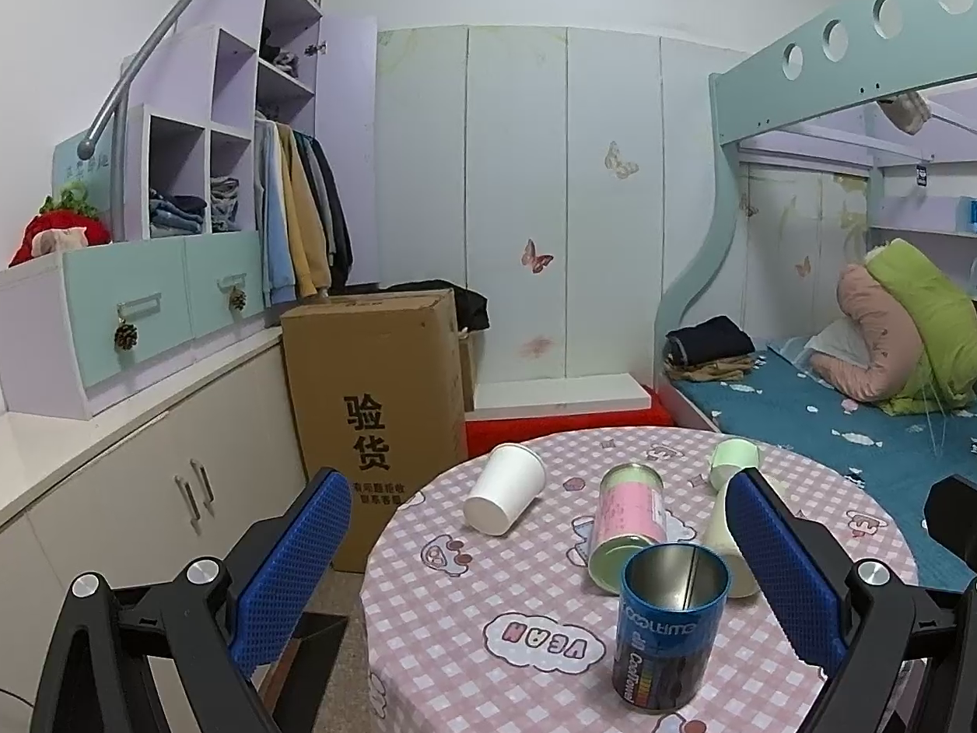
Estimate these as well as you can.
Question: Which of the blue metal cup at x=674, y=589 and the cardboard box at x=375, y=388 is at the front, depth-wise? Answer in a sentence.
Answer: It's the blue metal cup.

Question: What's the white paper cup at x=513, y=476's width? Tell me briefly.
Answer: Best guess: 0.059m.

